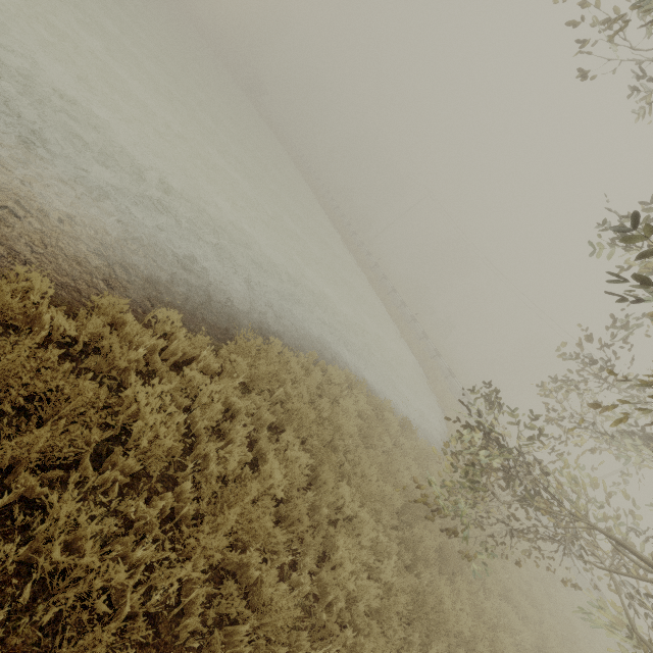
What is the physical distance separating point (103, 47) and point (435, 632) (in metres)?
21.8

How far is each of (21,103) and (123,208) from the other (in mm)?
2689

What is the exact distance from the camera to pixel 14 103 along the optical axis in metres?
6.33

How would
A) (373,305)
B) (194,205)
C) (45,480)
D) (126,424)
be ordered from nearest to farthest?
(45,480) < (126,424) < (194,205) < (373,305)

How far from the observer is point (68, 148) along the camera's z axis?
6.77 m

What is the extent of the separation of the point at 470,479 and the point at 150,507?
5.23 metres

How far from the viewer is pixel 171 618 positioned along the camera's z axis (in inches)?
123

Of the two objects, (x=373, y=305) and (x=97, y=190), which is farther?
(x=373, y=305)

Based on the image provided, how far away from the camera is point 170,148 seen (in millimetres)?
11953

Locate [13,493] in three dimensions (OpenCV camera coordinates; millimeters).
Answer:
(-2696, 1438, 2814)

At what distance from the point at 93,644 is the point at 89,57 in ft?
53.6

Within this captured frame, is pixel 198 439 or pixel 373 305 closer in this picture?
pixel 198 439

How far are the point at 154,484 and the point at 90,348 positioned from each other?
1.89 m

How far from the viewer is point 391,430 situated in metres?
9.46

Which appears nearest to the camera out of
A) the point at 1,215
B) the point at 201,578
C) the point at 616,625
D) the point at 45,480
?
the point at 45,480

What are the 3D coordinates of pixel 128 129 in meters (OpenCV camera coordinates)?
(-6.07, -6.04, 9.99)

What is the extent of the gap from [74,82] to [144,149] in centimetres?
229

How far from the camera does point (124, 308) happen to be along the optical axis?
4492mm

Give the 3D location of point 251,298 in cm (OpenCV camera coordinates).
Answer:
(-204, -76, 888)

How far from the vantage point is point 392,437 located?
9.73m

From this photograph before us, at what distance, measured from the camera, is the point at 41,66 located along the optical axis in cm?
823

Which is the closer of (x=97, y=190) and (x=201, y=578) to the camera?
(x=201, y=578)

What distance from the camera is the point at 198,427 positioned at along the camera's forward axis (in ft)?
15.0
